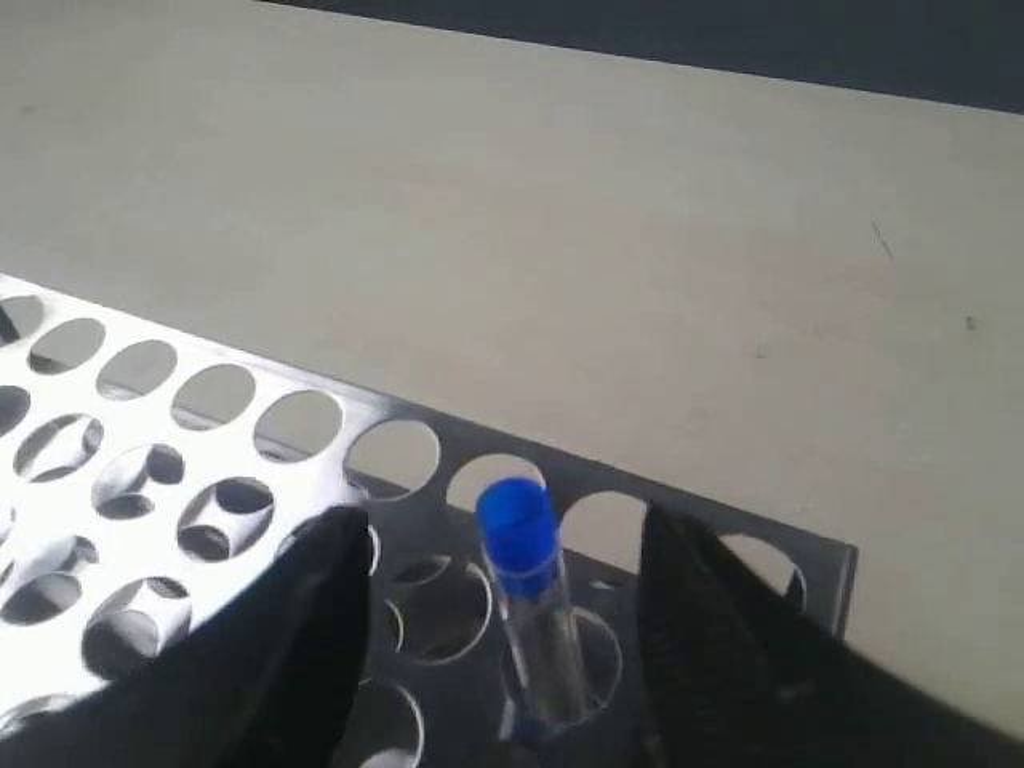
Width-wise, the blue-capped tube at 517,520 comes in at 0.5 inches.
Along the camera's viewing axis, the blue-capped tube at 517,520 is 4.7 inches out.
